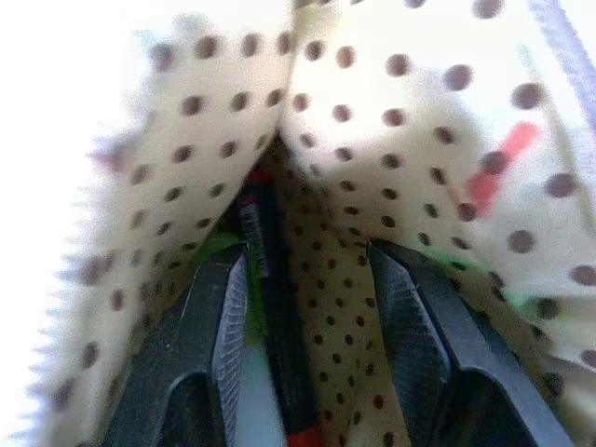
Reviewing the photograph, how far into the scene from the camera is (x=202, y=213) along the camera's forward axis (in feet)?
0.29

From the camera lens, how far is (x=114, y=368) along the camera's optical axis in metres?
0.07

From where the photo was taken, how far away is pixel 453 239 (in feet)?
0.26

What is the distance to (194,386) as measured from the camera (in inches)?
2.32

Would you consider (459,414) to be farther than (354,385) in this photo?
No

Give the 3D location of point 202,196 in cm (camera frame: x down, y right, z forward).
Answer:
(-0.6, -2.0, 8.3)

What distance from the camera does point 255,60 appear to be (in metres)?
0.07

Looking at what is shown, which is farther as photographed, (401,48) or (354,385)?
(354,385)

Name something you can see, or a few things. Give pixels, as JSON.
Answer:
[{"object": "dark marker", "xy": [276, 326]}]

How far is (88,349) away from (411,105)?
72 millimetres

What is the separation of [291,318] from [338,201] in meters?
0.05

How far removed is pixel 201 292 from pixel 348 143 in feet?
0.14

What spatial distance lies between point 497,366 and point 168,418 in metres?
0.05

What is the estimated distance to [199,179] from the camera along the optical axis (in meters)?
0.08

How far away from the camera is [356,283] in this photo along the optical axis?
0.12m

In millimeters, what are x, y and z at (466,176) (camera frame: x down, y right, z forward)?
(-9, 32, 68)

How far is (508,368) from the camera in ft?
0.20

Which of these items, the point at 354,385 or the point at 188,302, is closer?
the point at 188,302
